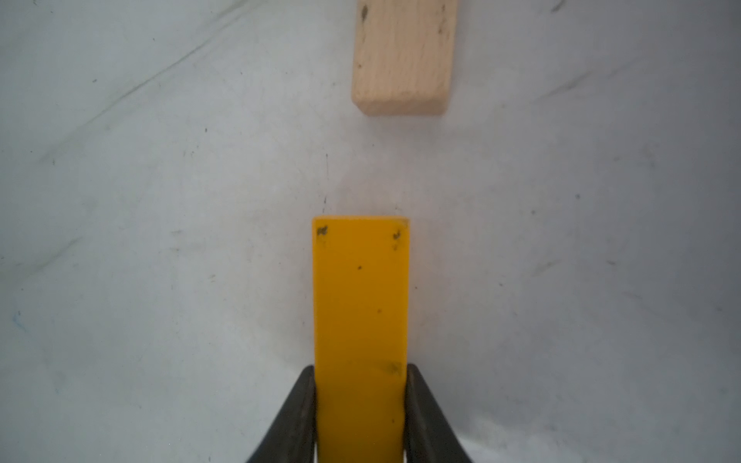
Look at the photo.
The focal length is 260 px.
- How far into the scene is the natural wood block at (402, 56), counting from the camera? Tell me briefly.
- 7.3 centimetres or so.
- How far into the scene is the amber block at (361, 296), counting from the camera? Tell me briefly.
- 7.9 centimetres or so.
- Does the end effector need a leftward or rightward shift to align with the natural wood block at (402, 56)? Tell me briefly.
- Right.
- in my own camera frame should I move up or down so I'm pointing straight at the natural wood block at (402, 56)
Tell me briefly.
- Head up to aim at the natural wood block at (402, 56).
